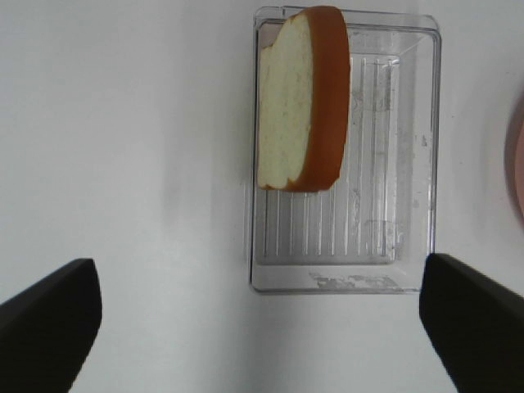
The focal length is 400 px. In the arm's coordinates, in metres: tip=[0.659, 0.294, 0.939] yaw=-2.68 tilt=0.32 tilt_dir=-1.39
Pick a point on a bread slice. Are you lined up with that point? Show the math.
Bread slice: pixel (304, 67)
Going straight down, the gripper lands at: (231, 202)
Error right in the picture: about 0.031 m
Error up in the picture: about 0.083 m
Picture right, in the arm's axes = (cos(yaw), sin(yaw)) = (cos(-2.68), sin(-2.68)) = (-0.895, -0.445)
Picture up, in the arm's axes = (-sin(yaw), cos(yaw)) = (0.445, -0.895)
Move = error right * picture right + error up * picture up = 0.031 * (-0.895, -0.445) + 0.083 * (0.445, -0.895) = (0.009, -0.088) m
Target = tip + move = (0.659, 0.294) + (0.009, -0.088) = (0.668, 0.206) m
Length of the move = sqrt(0.009^2 + (-0.088)^2) = 0.088 m
Lined up (within 0.02 m)? 0.088 >= 0.02, so no
